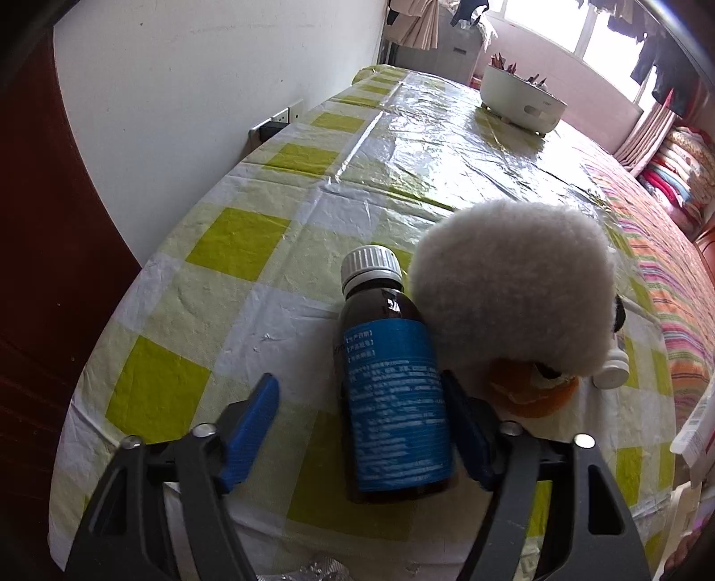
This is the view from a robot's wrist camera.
### Quick one: depth of the yellow-checked tablecloth at 233,242? Report lengths in centimeters. Digits only.
16.3

### Find a fluffy white plush toy. Give the pixel, then the depth in centimeters.
514,295, 8.5 centimetres

### Point to a brown medicine bottle.
393,393

